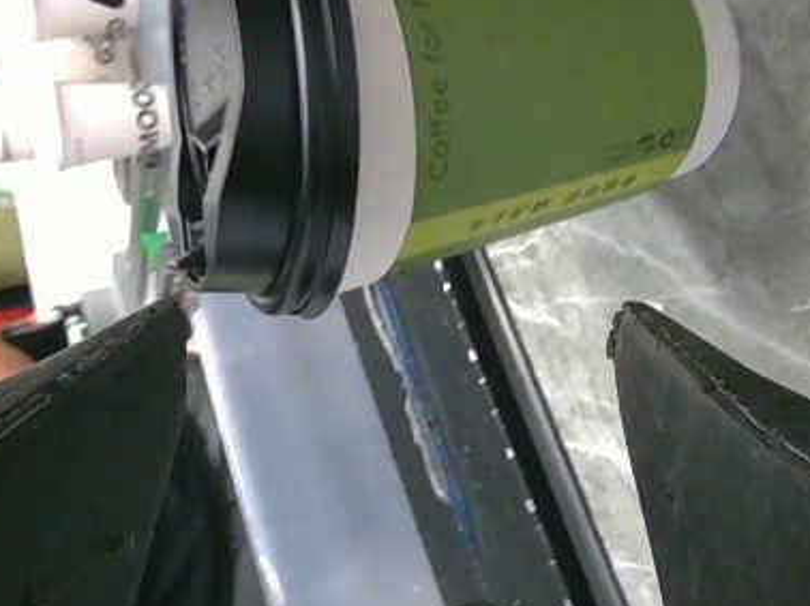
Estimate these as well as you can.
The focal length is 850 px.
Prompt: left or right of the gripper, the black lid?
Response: Left.

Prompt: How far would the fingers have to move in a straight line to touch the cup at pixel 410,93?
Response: 4.0 cm.

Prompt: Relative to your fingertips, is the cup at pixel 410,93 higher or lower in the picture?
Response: Higher.

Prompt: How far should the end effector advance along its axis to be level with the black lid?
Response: 3.2 cm.

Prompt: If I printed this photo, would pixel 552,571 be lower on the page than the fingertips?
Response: Yes.

